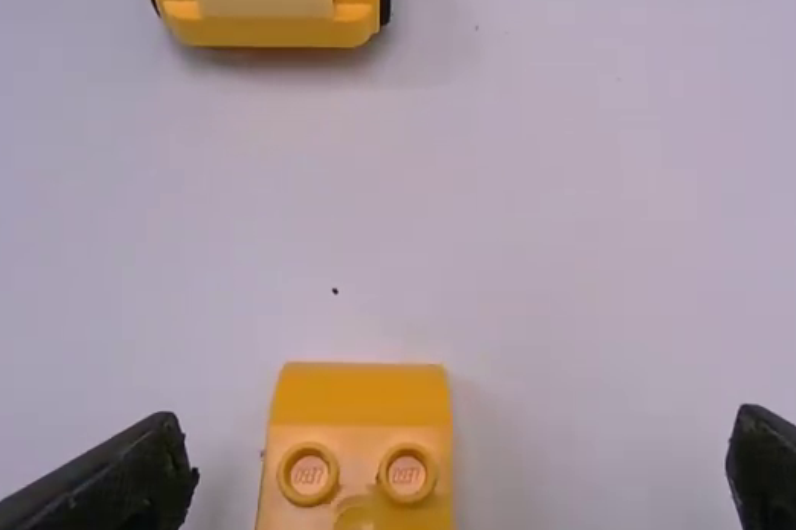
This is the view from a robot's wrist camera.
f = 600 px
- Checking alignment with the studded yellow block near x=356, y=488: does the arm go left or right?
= left
